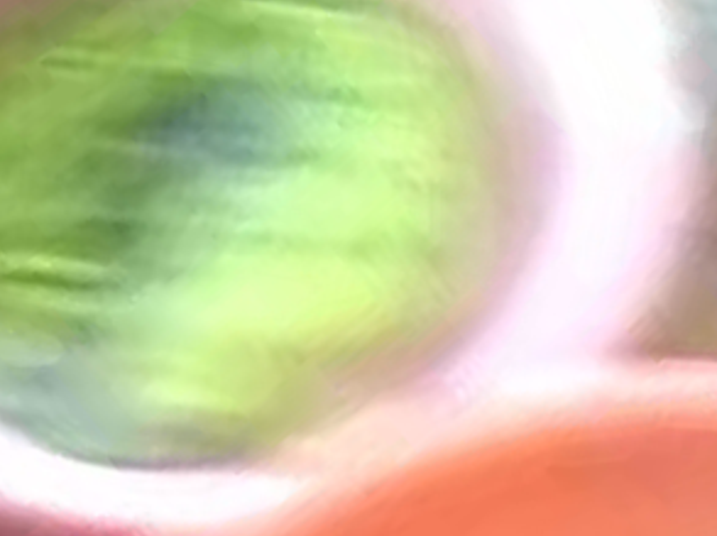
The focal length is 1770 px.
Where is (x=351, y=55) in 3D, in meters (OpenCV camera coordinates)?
(-0.003, -0.091, 0.760)

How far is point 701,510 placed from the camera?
1.872 feet

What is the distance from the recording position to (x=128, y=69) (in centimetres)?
76.5

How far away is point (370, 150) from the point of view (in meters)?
0.735

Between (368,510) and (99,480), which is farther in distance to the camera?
(99,480)

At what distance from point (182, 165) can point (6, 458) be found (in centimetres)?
13.8

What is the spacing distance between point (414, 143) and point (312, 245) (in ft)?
0.197

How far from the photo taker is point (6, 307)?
70.9 cm

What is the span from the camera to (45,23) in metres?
0.796

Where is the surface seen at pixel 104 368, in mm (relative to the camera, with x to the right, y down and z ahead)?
(-99, 39, 705)

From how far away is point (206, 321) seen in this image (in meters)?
0.709

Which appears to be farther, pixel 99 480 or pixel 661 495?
pixel 99 480

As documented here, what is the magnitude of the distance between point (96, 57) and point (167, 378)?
0.156 m

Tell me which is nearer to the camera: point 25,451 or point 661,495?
point 661,495

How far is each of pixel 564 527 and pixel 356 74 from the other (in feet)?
0.847

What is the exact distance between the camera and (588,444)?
55.6 centimetres

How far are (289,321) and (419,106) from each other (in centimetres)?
10.7

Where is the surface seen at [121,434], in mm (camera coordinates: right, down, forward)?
(-92, 65, 702)

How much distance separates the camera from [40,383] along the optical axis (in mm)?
696

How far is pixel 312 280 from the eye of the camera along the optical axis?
2.318 feet
